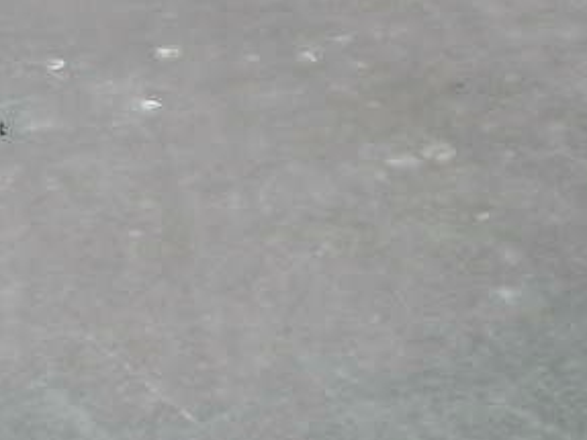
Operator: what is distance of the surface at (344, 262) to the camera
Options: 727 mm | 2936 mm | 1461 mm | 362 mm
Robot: 362 mm
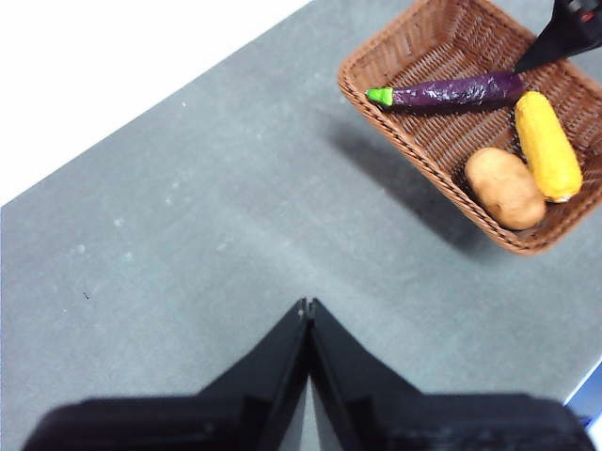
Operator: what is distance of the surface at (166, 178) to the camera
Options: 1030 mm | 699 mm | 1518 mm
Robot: 699 mm
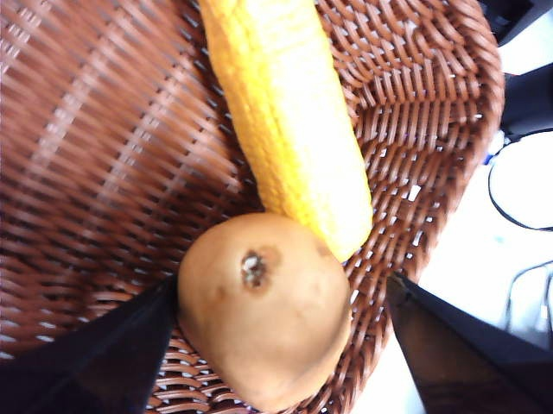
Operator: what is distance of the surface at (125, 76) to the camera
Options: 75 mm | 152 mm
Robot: 152 mm
